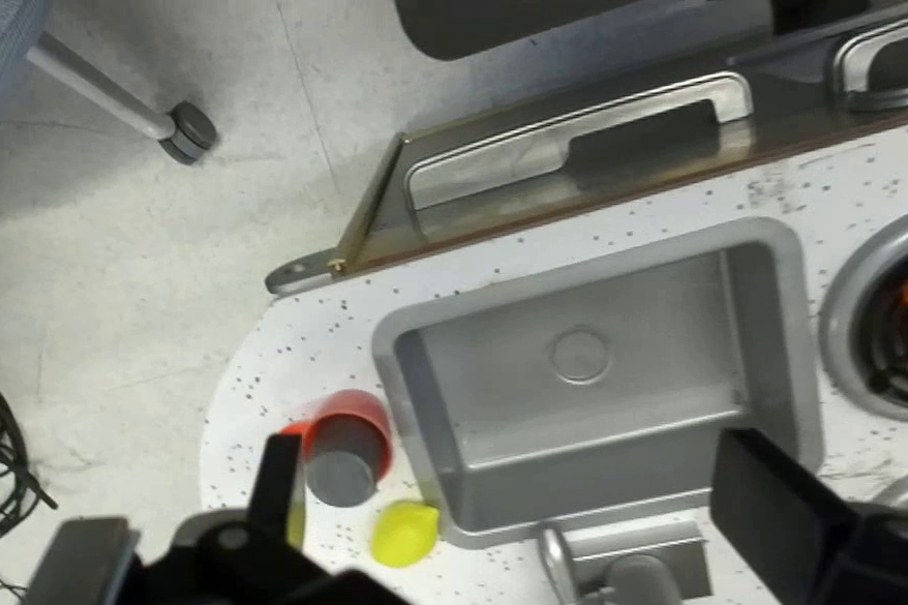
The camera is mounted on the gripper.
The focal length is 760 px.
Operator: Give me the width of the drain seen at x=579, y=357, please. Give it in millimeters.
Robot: Roughly 41mm.
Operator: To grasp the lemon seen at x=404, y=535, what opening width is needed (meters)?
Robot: 0.05m or so.
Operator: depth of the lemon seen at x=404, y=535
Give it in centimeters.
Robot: 50cm, roughly.
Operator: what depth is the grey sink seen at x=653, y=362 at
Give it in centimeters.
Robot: About 52cm from the camera.
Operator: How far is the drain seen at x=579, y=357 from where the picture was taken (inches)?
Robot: Around 21in.
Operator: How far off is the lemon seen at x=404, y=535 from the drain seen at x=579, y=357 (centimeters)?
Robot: roughly 17cm
